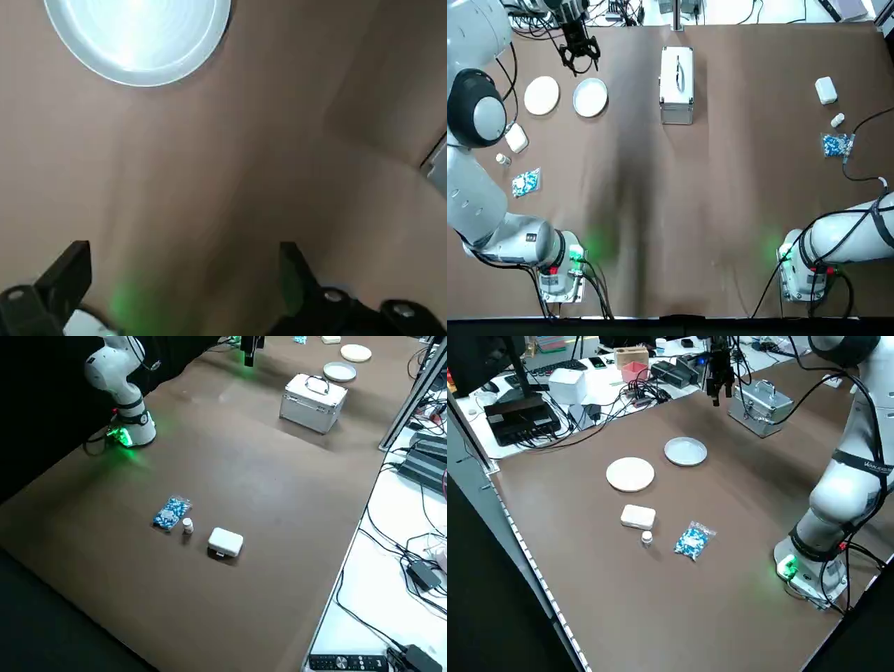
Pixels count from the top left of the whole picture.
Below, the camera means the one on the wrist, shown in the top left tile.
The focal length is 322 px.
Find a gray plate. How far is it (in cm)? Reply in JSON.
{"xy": [136, 5], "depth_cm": 32.7}
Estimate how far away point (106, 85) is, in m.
0.375
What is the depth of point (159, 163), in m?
0.425
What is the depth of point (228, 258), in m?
0.511
